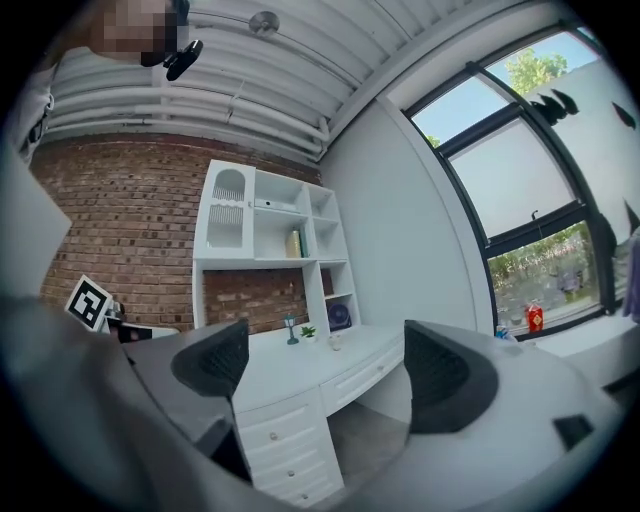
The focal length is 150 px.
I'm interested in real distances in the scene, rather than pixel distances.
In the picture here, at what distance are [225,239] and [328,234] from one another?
0.835 m

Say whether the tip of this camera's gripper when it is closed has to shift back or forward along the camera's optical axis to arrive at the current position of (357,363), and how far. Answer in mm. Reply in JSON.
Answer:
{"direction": "forward", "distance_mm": 414}

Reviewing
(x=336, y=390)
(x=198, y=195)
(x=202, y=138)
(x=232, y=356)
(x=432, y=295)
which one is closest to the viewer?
(x=232, y=356)

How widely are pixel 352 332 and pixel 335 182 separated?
1459mm

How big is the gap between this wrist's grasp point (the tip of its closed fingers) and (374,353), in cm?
67.6

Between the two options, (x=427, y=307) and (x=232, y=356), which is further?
(x=427, y=307)

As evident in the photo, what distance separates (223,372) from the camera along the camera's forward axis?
52 millimetres

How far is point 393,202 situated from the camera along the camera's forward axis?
1032 mm

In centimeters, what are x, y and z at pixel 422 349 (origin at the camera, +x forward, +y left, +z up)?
(6.0, -5.1, -5.0)

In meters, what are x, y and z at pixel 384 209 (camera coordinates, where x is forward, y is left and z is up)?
(1.094, -0.483, 0.323)

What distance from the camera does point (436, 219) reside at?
0.793 meters

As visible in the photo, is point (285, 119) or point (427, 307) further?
point (285, 119)

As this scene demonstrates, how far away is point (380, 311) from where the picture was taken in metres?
1.051

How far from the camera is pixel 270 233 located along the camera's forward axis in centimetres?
113.9

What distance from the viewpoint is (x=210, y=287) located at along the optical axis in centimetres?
85.2

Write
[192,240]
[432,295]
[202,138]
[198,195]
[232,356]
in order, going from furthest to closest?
[202,138]
[198,195]
[192,240]
[432,295]
[232,356]

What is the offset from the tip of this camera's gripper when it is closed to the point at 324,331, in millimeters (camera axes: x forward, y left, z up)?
(815, -25, -472)

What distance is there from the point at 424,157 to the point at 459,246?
64.1 centimetres

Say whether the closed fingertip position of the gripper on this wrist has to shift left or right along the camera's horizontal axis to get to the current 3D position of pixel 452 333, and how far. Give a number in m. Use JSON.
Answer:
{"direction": "right", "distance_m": 0.068}

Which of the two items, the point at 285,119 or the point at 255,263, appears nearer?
the point at 255,263

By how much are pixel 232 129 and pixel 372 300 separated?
200.6cm

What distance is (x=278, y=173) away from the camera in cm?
150.0

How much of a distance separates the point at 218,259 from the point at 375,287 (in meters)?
1.054

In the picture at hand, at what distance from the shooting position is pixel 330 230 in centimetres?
133.3

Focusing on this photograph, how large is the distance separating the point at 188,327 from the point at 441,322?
1.553 metres

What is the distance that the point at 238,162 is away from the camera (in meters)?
1.264

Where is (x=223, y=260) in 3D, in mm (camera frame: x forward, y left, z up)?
(695, 503, -47)
